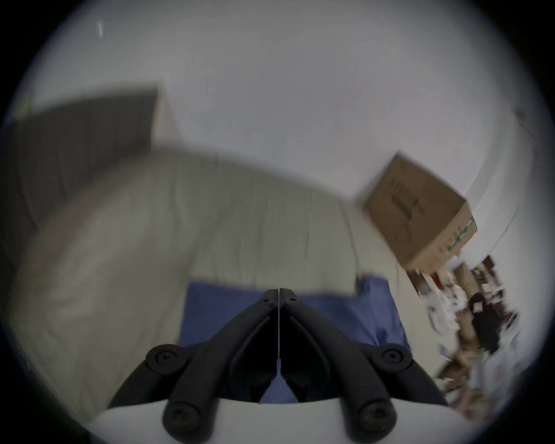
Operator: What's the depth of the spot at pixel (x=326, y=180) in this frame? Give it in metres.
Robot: Around 1.019 metres
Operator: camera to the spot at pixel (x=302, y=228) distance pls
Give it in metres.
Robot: Around 0.551 metres
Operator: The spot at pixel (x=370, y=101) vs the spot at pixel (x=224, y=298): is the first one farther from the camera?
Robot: Yep
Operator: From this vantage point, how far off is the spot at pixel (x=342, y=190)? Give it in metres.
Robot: Around 1.068 metres
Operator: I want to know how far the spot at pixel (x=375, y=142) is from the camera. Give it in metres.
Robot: Around 0.837 metres
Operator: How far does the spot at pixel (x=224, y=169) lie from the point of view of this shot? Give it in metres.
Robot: Around 0.653 metres
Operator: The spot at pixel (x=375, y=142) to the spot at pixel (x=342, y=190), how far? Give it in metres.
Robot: Around 0.394 metres
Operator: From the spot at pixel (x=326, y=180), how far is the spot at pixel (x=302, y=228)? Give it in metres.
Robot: Around 0.600 metres
